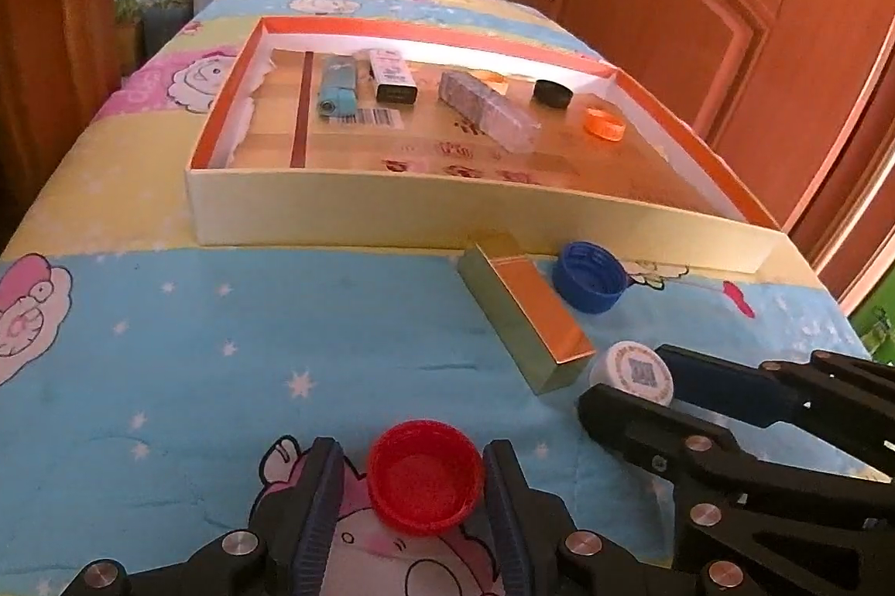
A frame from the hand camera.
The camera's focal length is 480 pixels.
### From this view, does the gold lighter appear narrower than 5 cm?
Yep.

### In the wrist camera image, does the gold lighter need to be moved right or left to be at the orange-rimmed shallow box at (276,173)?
Left.

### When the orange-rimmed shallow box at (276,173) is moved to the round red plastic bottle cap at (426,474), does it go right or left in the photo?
Right.

